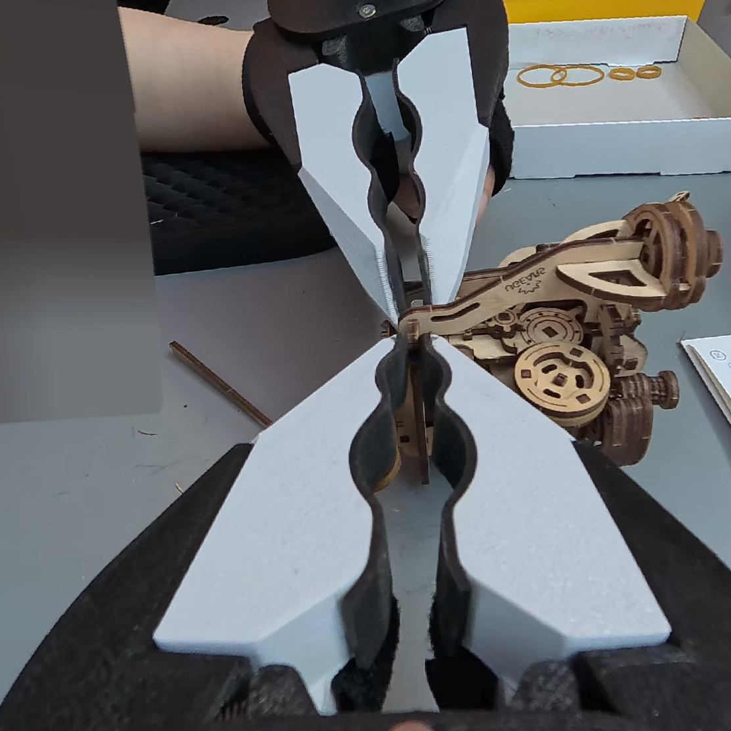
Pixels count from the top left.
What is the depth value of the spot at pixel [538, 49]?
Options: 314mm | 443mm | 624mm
443mm
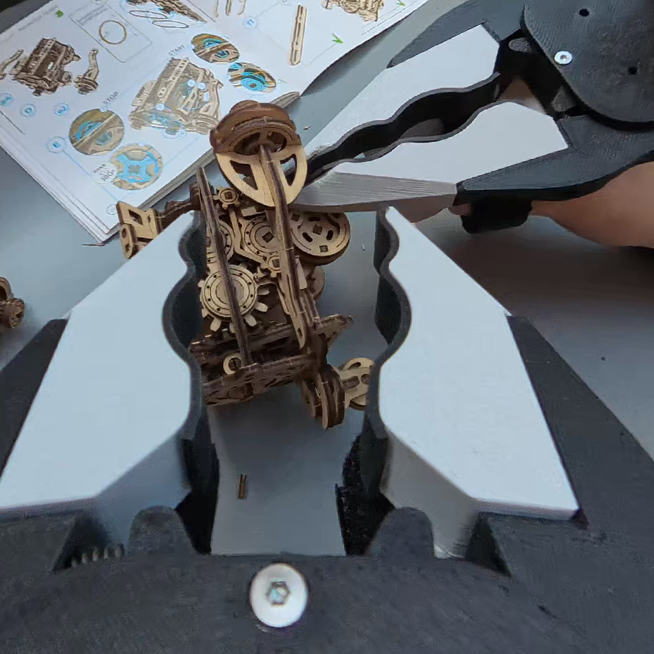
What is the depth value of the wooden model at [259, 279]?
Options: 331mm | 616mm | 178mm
178mm
